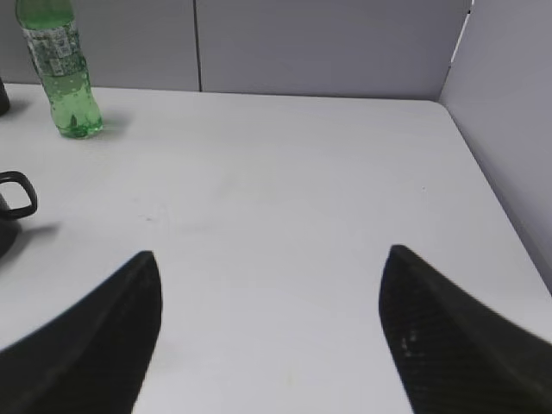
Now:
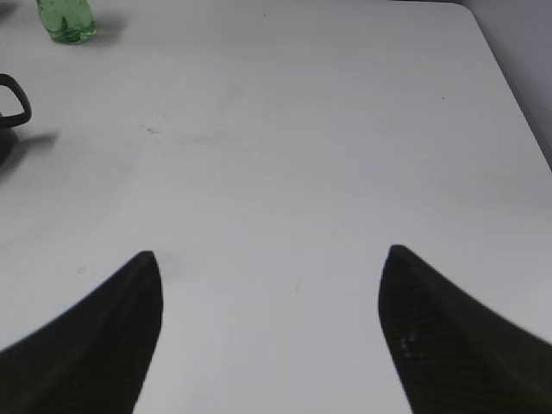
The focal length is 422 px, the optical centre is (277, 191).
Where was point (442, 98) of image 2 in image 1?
[423, 187]
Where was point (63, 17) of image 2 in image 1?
[72, 115]
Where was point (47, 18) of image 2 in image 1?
[57, 116]
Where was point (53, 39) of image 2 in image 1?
[62, 134]
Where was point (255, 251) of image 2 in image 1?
[248, 340]
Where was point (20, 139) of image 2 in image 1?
[24, 229]
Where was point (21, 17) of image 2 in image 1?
[32, 114]
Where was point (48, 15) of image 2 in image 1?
[59, 114]
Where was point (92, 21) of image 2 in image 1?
[100, 118]
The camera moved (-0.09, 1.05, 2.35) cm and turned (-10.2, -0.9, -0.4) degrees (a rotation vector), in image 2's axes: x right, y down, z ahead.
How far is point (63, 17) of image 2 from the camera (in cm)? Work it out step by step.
Same point in image 1: (72, 115)
Lens distortion: small
Corrected for the turn = (72, 115) rotated by (10.2, 0.9, 0.4) degrees = (71, 33)
Shift in y = 33 - 17 = 16 px
Pixels from centre = 33 - 191 = -158 px
Depth = (focal length · move down - pixels from centre · move ahead) / shift = (422 · 1.05 - (-158) · 2.35) / 16 = (443.1 - (-371.3)) / 16 = 814.4 / 16 = 50.9 cm
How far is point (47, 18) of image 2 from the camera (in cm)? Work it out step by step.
Same point in image 1: (57, 116)
Lens distortion: small
Corrected for the turn = (57, 116) rotated by (10.2, 0.9, 0.4) degrees = (56, 34)
Shift in y = 34 - 18 = 16 px
Pixels from centre = 34 - 191 = -157 px
Depth = (focal length · move down - pixels from centre · move ahead) / shift = (422 · 1.05 - (-157) · 2.35) / 16 = (443.1 - (-368.95)) / 16 = 812.05 / 16 = 50.8 cm
